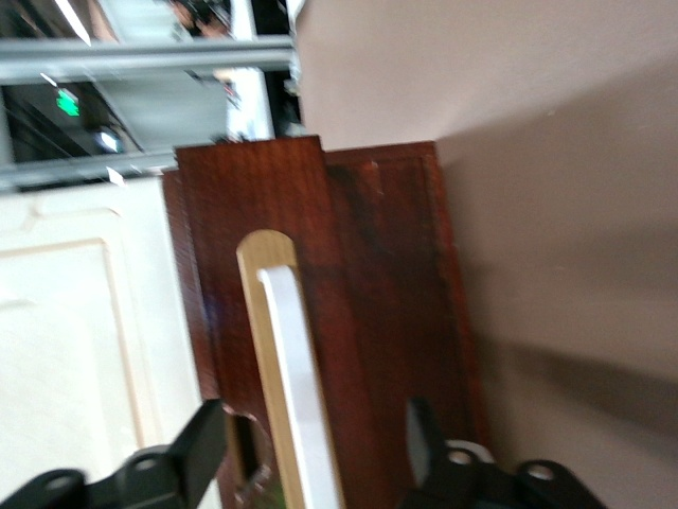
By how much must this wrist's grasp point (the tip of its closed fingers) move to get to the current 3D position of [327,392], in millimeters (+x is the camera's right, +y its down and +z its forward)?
(4, 23, 70)

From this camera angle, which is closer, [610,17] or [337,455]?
[610,17]

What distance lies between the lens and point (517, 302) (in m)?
0.263

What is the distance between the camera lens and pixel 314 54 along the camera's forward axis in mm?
595

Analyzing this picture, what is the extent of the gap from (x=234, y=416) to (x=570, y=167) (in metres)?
0.226

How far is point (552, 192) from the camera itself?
0.217m

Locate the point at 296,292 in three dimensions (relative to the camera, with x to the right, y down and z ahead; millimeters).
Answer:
(-21, 15, 191)

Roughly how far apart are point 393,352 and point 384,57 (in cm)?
26.6

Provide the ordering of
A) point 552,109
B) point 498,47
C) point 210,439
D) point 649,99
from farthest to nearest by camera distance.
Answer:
point 498,47, point 552,109, point 649,99, point 210,439

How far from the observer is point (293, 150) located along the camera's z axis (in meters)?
0.223

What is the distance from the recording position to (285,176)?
221 millimetres

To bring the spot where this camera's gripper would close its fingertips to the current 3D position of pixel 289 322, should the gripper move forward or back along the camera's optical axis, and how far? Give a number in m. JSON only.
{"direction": "forward", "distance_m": 0.025}

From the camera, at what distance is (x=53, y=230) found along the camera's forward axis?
0.864 feet

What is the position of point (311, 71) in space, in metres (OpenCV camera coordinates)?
(-0.046, -0.288, 0.625)

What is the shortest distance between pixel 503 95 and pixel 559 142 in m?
0.051

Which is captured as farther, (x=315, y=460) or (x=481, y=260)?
(x=481, y=260)

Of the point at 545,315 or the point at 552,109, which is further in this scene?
the point at 545,315

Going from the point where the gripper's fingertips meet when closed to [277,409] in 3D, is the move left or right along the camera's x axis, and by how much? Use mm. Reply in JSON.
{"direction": "left", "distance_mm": 20}

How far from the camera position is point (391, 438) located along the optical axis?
31.1cm

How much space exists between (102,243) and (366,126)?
0.298 metres

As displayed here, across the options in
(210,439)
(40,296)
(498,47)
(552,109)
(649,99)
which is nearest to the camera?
(210,439)

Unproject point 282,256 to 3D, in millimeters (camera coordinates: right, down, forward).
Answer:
(-31, -2, 215)

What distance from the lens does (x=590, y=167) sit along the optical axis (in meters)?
0.191

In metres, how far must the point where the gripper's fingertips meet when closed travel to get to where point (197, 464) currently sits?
0.052

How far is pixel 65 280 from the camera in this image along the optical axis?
264mm

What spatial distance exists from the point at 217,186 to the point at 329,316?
3.62 inches

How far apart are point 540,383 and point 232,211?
0.213 metres
